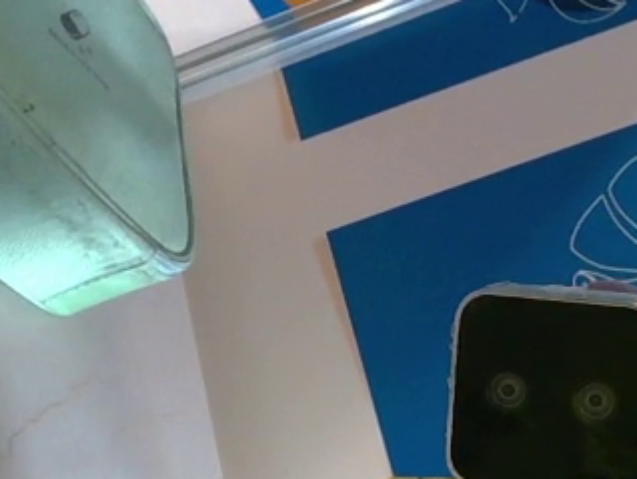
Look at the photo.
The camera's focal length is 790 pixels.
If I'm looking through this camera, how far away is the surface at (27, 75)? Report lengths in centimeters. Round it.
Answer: 40
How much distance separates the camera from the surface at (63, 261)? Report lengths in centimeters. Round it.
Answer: 47
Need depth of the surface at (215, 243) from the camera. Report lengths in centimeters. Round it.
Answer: 84
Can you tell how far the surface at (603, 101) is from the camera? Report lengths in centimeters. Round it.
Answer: 78
